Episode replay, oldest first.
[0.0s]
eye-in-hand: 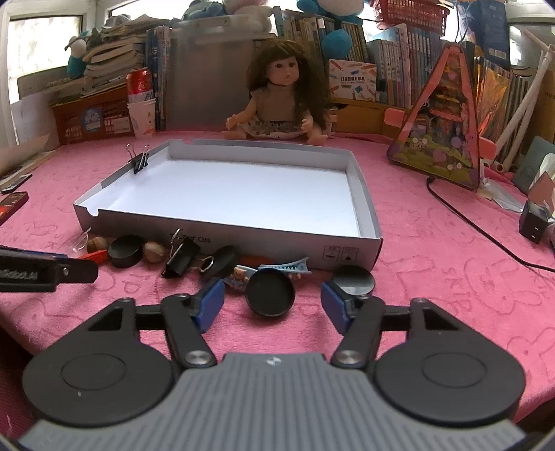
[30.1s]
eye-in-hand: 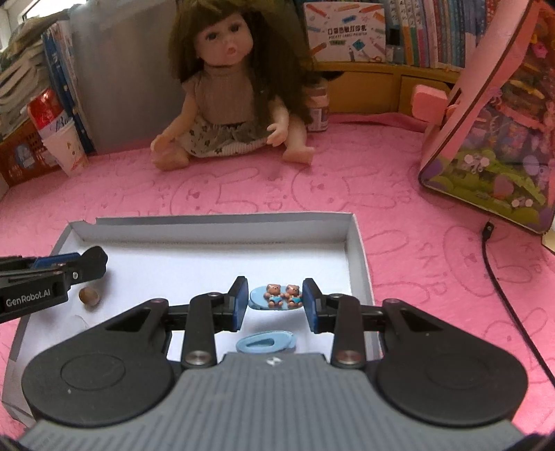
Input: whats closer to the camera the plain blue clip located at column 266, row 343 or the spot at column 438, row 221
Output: The plain blue clip located at column 266, row 343.
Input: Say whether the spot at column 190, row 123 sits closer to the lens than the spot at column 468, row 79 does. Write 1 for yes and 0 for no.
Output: 0
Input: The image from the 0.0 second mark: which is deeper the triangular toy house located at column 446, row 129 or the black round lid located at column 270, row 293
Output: The triangular toy house.
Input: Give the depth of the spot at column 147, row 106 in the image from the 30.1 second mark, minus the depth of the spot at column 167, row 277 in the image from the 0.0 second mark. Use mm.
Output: 182 mm.
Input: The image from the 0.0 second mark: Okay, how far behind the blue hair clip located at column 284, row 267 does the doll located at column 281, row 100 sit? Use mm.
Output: Around 317 mm.
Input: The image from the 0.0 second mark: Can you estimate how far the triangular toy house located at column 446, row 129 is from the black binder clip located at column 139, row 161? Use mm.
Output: Around 500 mm.
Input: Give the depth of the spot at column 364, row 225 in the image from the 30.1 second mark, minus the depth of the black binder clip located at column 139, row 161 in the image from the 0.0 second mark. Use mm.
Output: -98 mm.
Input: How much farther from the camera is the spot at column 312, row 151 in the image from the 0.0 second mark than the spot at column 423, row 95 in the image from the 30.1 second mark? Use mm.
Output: 159 mm.
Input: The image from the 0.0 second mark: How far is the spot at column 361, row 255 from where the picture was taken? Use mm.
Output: Around 191 mm.
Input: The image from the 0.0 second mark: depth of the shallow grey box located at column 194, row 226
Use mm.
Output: Around 199 mm.
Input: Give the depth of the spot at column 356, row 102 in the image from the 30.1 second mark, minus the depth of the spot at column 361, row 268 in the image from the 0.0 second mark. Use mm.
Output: 162 mm.
